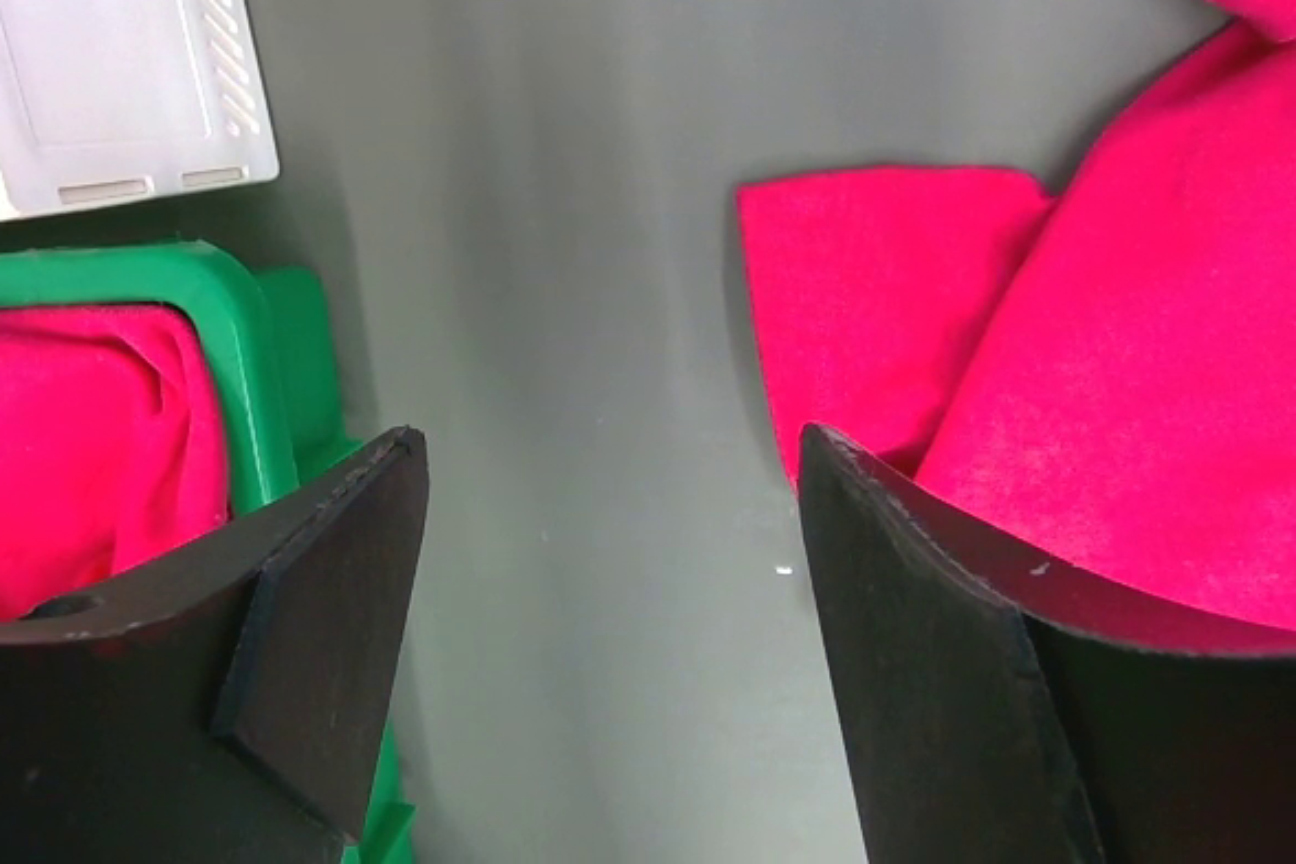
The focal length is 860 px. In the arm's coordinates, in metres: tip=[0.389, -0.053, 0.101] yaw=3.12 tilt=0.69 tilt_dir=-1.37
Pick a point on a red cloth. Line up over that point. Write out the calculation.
Red cloth: at (56, 436)
Where the gripper would land: (666, 350)
Offset right in the picture ≈ -0.130 m
Offset up in the picture ≈ -0.010 m
Picture right, in the arm's axes = (cos(yaw), sin(yaw)) = (cos(3.12), sin(3.12)) = (-1.000, 0.022)
Picture up, in the arm's axes = (-sin(yaw), cos(yaw)) = (-0.022, -1.000)
Move = offset right · picture right + offset up · picture up = -0.130 · (-1.000, 0.022) + (-0.010) · (-0.022, -1.000) = (0.130, 0.007) m
Goal = tip + move = (0.389, -0.053) + (0.130, 0.007) = (0.519, -0.046) m
Distance to move = √(0.130² + 0.007²) = 0.130 m
Lined up already (within 0.02 m)? 0.130 ≥ 0.02, so no
